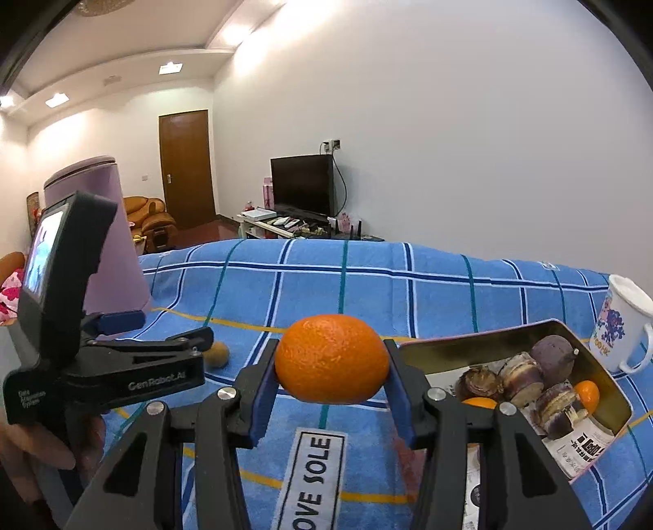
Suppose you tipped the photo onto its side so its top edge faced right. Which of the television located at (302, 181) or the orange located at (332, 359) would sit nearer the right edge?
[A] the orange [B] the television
B
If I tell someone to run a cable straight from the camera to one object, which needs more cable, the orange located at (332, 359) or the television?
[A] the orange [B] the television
B
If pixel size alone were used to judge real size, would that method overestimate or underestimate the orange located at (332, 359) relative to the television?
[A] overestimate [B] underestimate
A
